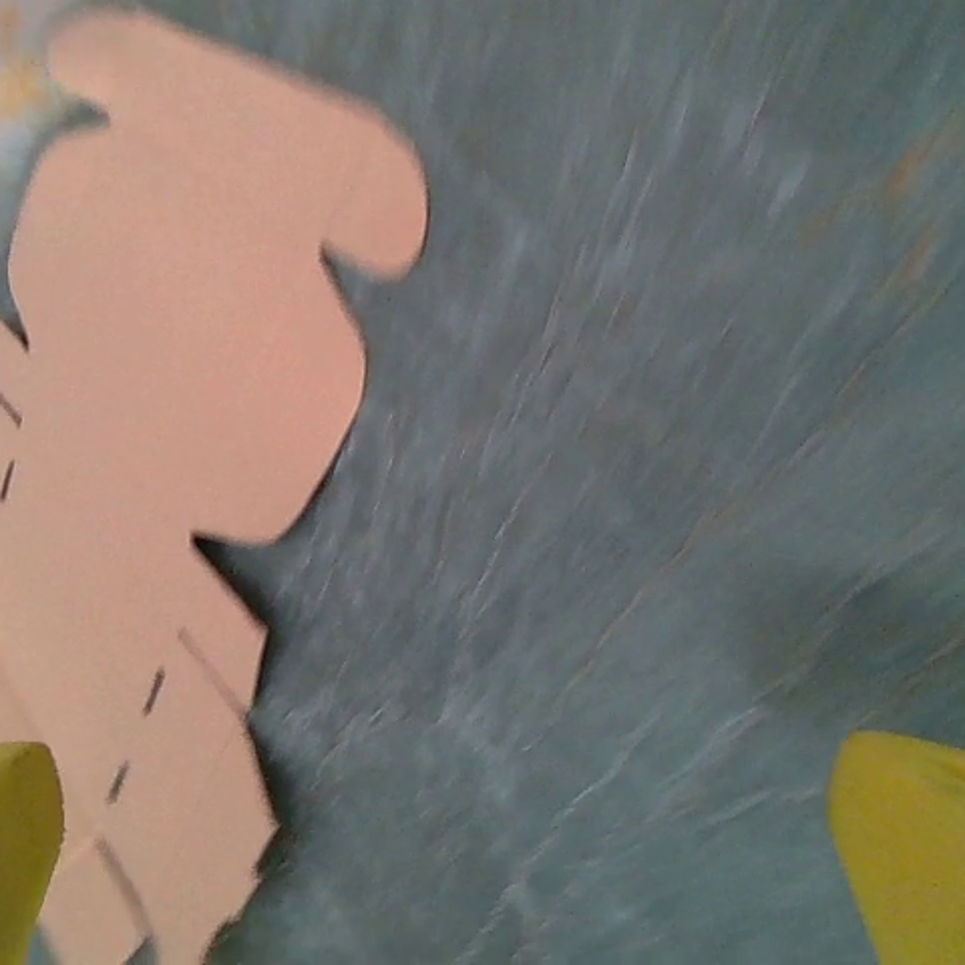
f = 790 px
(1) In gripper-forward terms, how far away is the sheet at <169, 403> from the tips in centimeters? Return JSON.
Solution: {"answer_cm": 19.6}
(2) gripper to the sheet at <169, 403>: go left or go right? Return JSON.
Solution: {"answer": "left"}
